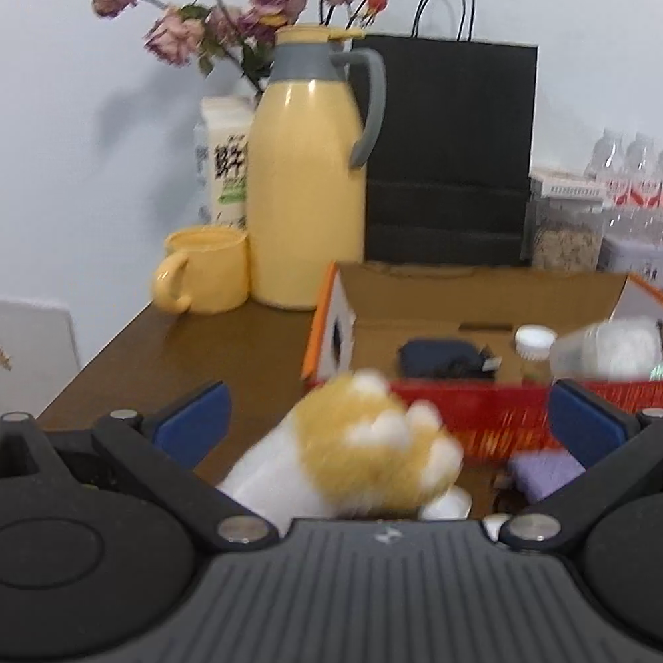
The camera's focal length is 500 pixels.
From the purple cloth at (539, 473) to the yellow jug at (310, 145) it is 38.5 cm.
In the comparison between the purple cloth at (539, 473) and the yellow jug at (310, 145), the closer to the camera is the purple cloth.
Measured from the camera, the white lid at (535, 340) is 46.5 cm away.
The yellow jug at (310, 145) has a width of 13.2 cm.
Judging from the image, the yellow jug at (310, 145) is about 31.2 cm long.
